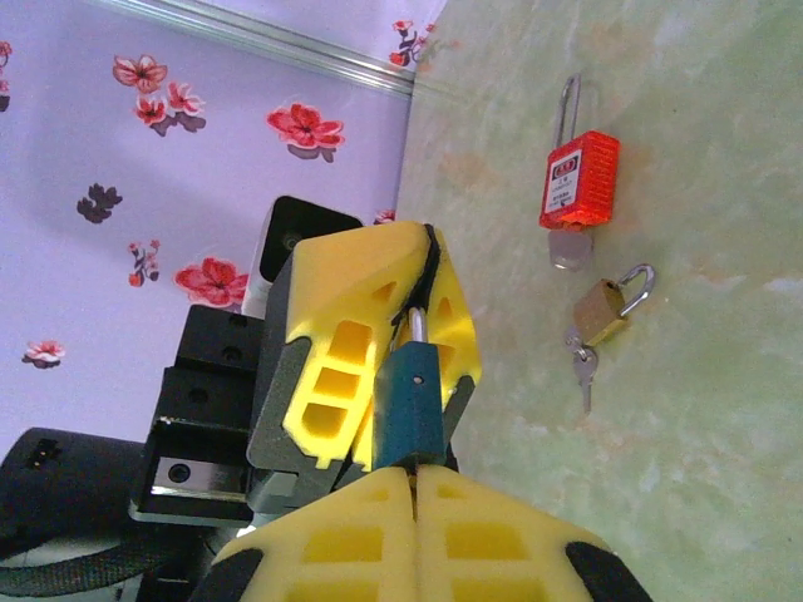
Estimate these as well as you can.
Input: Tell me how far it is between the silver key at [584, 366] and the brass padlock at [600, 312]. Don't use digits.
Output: Three centimetres
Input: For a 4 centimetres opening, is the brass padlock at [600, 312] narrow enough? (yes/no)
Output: Yes
